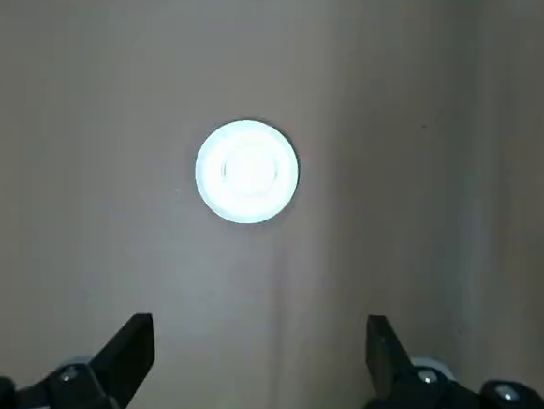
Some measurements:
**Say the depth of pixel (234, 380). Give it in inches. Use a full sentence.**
The distance between the lens and pixel (234, 380) is 27.7 in.

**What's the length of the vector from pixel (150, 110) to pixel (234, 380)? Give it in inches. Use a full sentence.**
In the real scene, pixel (150, 110) and pixel (234, 380) are separated by 21.1 in, point to point.

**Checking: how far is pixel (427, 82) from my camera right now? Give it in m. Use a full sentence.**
The camera is separated from pixel (427, 82) by 0.664 m.

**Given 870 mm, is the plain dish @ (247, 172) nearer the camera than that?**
yes

